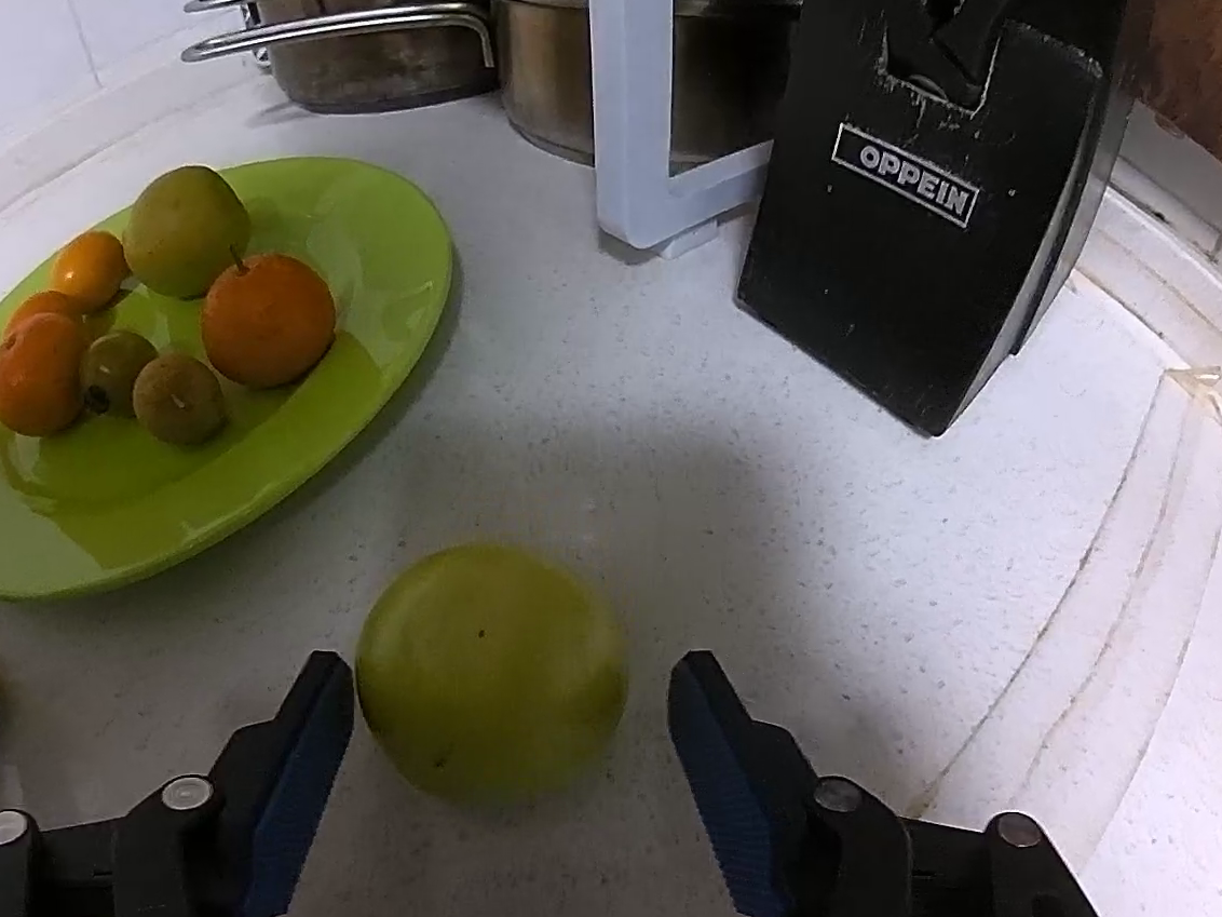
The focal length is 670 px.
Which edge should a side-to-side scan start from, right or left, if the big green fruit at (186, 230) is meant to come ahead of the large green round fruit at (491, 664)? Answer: left
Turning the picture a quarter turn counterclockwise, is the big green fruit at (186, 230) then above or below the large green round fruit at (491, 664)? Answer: below
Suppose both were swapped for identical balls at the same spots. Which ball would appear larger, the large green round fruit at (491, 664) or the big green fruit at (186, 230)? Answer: the large green round fruit
